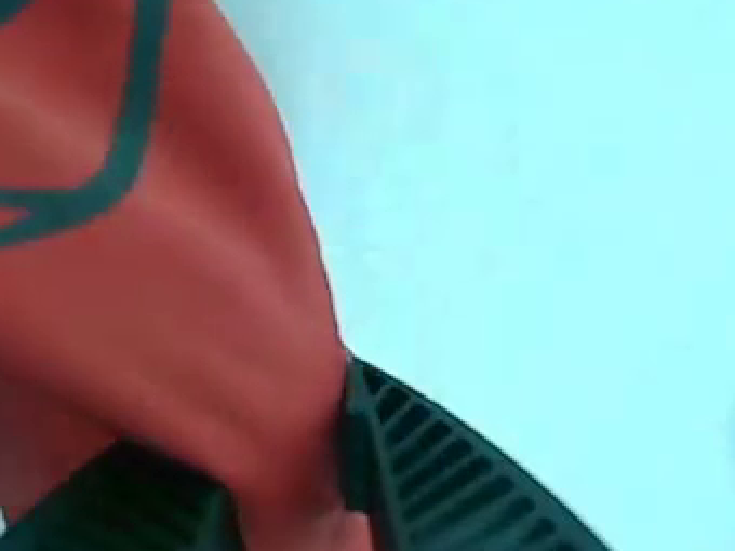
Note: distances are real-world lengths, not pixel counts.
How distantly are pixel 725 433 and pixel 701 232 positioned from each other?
0.166ft

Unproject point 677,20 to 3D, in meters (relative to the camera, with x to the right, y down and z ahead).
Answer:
(0.064, -0.053, 0.201)

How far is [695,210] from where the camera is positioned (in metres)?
0.21

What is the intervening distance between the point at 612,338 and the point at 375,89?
79mm

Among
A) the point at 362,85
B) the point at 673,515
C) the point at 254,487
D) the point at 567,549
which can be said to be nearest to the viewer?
the point at 567,549

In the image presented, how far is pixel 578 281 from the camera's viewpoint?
0.22 metres

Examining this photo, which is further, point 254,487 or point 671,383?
point 671,383

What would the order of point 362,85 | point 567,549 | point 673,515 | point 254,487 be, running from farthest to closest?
1. point 673,515
2. point 362,85
3. point 254,487
4. point 567,549

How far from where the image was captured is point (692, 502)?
0.24m

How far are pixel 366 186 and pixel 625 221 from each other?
5.8 cm

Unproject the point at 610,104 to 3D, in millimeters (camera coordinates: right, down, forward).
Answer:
(52, -36, 206)

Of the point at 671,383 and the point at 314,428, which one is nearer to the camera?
the point at 314,428

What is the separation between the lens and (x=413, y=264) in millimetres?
215

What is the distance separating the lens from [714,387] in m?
0.23

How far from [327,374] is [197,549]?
3.6 centimetres

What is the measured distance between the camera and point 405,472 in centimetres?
10.9

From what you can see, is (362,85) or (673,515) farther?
(673,515)

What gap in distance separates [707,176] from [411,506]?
0.449 ft

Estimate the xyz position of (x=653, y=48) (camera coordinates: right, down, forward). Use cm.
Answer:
(6.0, -4.7, 20.3)

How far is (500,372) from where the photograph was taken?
0.737ft

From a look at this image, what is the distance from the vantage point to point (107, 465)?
110 mm

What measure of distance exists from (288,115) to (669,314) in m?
0.10

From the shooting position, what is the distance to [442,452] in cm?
11.3
